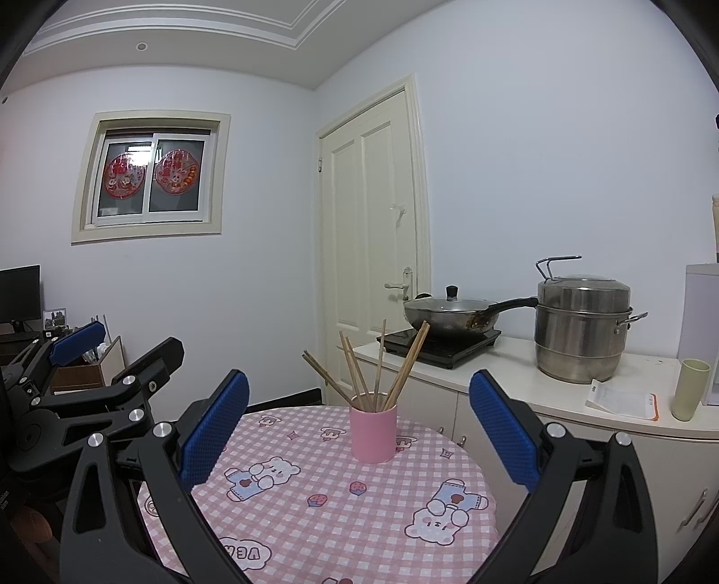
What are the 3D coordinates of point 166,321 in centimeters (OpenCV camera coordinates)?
(-114.7, 17.0, 138.0)

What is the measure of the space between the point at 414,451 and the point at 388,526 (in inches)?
7.37

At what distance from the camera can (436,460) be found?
0.410 metres

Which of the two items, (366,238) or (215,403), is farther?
(366,238)

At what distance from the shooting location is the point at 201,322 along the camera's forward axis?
152.2 centimetres

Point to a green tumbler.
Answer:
[690, 388]

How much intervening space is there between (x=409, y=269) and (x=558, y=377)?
89.0cm

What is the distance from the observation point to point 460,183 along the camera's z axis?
1.051 metres

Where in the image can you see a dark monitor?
[19, 292]

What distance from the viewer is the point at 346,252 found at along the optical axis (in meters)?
1.709

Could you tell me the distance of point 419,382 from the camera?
67.5 centimetres

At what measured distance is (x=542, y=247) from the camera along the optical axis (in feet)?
2.679

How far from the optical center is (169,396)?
137.3cm

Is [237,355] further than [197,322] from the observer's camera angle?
Yes

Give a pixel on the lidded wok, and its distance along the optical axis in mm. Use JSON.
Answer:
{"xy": [449, 314], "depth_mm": 736}

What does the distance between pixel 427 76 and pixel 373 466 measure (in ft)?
5.221

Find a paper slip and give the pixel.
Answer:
(622,399)

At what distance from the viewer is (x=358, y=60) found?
4.756 feet

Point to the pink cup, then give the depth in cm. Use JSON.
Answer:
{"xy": [373, 432], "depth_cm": 41.1}

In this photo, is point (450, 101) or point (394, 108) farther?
point (394, 108)

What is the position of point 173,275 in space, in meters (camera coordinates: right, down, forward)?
(-1.103, -0.105, 1.401)

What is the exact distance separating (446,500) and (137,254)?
5.863 feet
